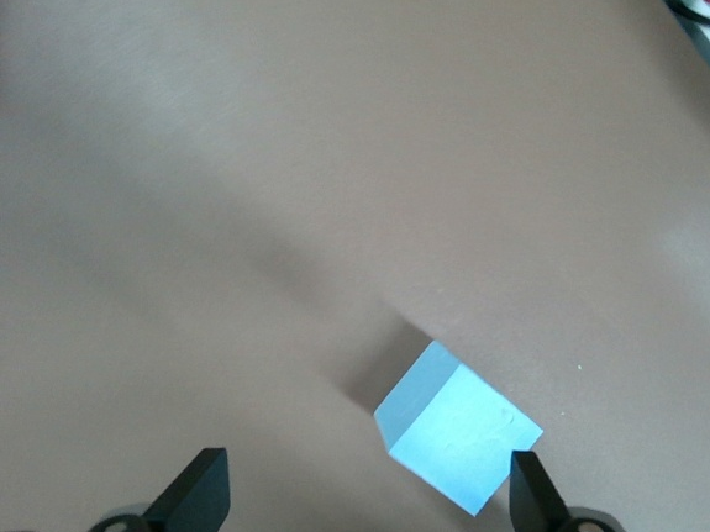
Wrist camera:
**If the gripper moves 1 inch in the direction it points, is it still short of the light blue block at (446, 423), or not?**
Yep.

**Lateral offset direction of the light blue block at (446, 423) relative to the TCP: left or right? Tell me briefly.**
The answer is right.

